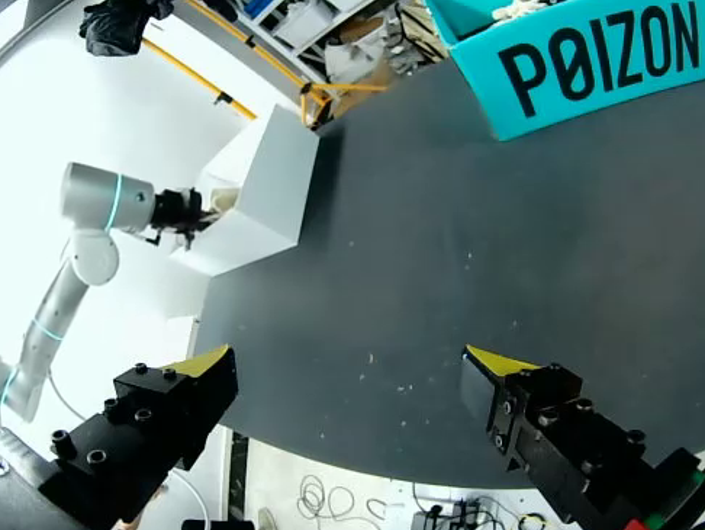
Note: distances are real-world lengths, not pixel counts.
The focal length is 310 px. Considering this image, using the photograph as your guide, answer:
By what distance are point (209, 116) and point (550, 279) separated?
2096 millimetres

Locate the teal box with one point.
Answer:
(580,47)

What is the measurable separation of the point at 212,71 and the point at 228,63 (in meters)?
0.15

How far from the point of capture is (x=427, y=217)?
15.38 inches

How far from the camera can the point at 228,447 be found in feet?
4.94

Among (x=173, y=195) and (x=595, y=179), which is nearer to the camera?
(x=595, y=179)

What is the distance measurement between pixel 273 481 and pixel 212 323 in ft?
3.91

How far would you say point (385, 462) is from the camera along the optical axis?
29.3cm

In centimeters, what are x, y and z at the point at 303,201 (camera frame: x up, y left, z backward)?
(12.7, 9.8, -60.0)

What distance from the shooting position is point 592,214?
242 mm

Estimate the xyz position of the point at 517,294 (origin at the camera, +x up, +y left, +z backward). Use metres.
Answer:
(-0.031, -0.165, -0.277)

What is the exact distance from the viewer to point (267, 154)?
1.789ft

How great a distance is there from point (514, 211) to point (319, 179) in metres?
0.40

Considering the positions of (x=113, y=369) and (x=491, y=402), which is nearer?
(x=491, y=402)

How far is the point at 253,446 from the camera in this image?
1.48 metres

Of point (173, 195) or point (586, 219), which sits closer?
point (586, 219)

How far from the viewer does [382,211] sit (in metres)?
0.45

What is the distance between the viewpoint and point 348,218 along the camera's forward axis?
1.628ft
